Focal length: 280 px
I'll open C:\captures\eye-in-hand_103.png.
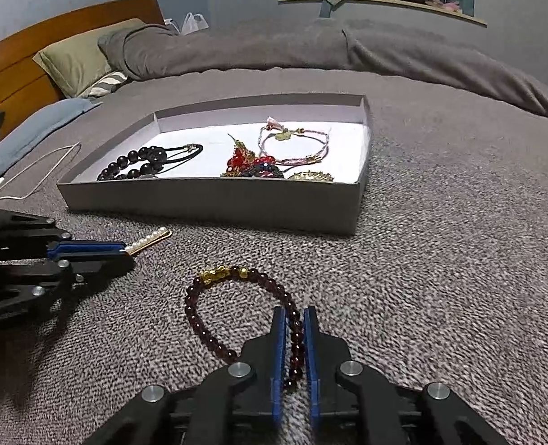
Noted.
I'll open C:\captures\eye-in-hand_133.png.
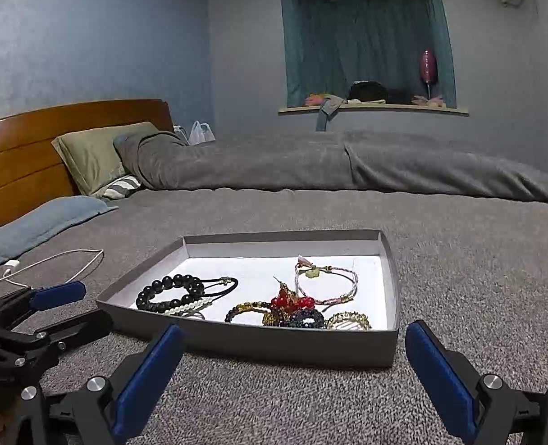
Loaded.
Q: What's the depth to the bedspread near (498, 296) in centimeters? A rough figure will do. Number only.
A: 21
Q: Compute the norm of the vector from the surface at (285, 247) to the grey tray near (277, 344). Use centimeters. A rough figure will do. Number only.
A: 19
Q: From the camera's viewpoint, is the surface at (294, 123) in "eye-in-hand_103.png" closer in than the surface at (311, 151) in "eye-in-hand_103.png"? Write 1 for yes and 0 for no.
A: 0
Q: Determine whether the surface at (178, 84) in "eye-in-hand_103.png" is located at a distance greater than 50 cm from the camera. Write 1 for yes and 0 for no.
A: 1
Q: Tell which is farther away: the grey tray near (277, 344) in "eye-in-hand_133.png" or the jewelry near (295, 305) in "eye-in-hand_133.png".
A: jewelry
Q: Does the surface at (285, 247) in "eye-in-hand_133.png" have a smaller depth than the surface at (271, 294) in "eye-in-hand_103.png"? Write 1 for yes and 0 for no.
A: 0
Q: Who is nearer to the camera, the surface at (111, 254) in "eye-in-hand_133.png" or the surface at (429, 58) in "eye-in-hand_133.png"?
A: surface at (111, 254) in "eye-in-hand_133.png"
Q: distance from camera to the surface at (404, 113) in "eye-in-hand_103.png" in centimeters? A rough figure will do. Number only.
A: 33
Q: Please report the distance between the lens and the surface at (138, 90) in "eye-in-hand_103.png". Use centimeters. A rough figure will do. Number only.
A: 79
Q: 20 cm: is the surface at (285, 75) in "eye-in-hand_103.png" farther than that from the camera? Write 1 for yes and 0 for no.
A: 1
